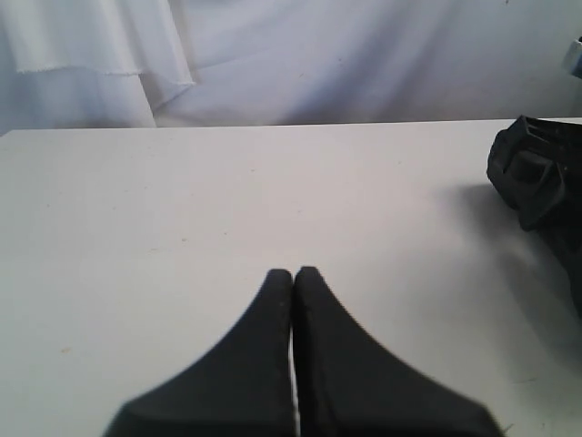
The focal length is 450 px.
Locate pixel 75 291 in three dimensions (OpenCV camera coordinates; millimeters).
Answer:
(-189, 83, 399)

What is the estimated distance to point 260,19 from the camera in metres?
0.77

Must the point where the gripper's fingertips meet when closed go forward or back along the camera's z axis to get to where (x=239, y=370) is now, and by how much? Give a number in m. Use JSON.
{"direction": "back", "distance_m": 0.052}

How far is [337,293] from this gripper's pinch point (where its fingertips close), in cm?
26.5

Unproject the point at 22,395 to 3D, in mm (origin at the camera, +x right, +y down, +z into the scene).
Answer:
(-185, 136, 312)

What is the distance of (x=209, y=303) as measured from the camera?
0.38 meters

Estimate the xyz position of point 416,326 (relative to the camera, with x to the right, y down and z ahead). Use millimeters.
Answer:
(96, 97, 343)

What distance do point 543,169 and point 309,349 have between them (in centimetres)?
39.0

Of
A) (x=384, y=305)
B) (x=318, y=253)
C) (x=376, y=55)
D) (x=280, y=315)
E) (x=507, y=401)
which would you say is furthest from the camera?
(x=376, y=55)

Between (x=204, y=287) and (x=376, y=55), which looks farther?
(x=376, y=55)

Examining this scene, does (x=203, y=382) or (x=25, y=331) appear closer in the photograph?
(x=203, y=382)

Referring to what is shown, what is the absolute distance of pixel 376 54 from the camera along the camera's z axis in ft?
2.57

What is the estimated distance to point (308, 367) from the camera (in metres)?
0.08

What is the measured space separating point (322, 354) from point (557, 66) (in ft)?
2.91

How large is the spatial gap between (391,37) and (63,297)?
0.64 metres

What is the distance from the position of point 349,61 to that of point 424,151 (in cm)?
27.7

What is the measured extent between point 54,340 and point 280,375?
350 millimetres

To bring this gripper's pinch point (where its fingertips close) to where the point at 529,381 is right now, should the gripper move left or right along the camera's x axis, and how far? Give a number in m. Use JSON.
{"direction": "right", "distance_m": 0.157}

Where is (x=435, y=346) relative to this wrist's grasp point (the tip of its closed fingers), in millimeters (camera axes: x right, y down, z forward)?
(104, 75, 206)

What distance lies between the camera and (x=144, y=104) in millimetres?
816

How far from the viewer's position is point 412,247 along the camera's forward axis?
0.42 meters

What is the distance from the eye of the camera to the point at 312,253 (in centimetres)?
42.4

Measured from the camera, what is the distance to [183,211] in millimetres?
502

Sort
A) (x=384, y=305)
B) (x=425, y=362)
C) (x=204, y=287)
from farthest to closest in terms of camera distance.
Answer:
(x=204, y=287), (x=384, y=305), (x=425, y=362)

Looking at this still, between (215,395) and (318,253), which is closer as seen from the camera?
(215,395)

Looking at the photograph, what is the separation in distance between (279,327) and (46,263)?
423 millimetres

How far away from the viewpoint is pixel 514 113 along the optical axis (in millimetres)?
838
